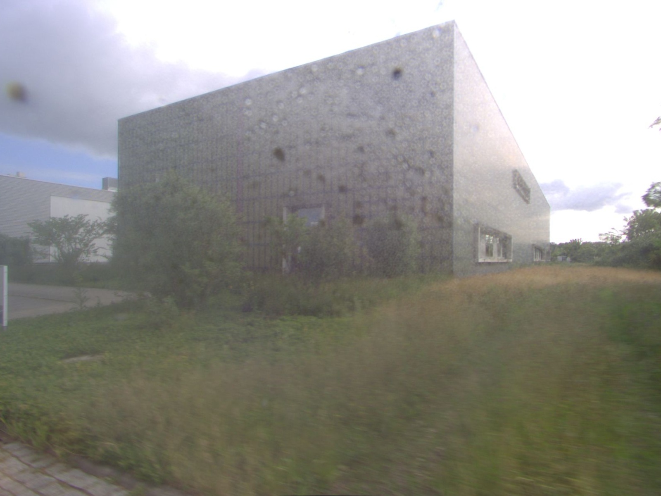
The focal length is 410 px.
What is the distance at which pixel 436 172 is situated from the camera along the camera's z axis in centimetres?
1659

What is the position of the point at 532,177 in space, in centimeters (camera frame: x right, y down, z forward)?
(2170, -726, 4399)

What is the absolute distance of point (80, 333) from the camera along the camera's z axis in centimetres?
682

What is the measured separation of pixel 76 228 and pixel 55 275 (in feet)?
15.2

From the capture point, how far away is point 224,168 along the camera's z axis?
75.1 ft

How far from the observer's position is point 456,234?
1653 cm

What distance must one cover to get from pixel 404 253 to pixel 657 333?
7707mm

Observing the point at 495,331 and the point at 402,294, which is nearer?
the point at 495,331

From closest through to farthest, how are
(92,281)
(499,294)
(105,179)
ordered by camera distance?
(499,294) < (92,281) < (105,179)

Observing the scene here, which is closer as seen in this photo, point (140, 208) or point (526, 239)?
point (140, 208)

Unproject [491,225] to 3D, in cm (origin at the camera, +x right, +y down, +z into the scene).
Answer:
(913, -121, 2317)

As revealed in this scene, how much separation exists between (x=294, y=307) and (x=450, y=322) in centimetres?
310

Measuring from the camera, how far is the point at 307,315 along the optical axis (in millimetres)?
8335

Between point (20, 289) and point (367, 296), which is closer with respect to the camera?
point (367, 296)

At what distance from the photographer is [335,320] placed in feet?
23.5

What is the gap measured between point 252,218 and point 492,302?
48.4ft

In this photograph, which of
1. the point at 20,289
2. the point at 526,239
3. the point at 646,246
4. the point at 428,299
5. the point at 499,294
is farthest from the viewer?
the point at 646,246

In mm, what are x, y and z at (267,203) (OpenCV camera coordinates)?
(-3272, -2201, 21112)

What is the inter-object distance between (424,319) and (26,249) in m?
28.0

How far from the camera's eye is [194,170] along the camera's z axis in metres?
24.1

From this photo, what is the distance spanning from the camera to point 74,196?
145 ft

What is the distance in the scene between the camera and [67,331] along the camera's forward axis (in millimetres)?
6917

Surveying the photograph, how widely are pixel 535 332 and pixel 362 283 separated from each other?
5279 millimetres
